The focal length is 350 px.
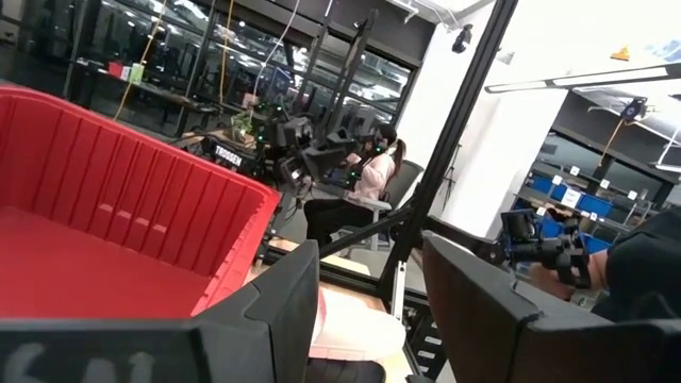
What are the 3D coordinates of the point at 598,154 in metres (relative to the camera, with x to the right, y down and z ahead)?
(3.840, -0.608, 5.125)

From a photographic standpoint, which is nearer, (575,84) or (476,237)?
(476,237)

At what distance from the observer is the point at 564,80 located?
3539 millimetres

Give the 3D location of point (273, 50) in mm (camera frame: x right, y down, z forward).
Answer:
(-923, -1936, 4593)

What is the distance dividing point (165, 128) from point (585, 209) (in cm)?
612.7

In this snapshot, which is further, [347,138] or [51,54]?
[51,54]

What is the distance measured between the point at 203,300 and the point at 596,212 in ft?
20.839

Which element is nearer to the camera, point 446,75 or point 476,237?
point 476,237

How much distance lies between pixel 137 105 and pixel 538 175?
5712 millimetres

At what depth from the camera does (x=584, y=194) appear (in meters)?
5.211

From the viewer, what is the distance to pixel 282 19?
4572 millimetres

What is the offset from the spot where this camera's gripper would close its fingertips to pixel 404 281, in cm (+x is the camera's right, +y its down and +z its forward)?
(14.5, 19.8, 75.7)

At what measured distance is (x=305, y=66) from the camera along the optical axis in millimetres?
4640

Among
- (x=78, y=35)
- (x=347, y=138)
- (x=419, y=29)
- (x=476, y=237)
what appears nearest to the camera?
(x=347, y=138)

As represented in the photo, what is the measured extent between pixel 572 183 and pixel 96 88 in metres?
6.727

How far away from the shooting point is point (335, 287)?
82.3cm

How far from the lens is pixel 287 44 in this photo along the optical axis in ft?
15.152

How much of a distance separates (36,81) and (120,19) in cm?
128.4

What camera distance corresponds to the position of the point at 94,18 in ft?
13.939

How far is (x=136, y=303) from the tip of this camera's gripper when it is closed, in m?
0.520

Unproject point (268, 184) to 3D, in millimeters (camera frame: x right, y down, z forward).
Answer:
(-161, -23, 745)

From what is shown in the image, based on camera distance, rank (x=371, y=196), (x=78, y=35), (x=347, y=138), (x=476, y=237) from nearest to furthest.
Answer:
(x=347, y=138), (x=476, y=237), (x=371, y=196), (x=78, y=35)

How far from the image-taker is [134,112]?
14.067ft

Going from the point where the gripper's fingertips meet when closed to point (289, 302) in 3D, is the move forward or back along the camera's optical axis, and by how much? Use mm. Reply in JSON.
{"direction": "back", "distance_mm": 41}

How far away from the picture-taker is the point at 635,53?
3335 mm

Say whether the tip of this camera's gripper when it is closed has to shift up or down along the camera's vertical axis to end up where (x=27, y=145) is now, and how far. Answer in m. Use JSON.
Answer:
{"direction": "up", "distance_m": 0.100}

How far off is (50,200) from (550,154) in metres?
5.847
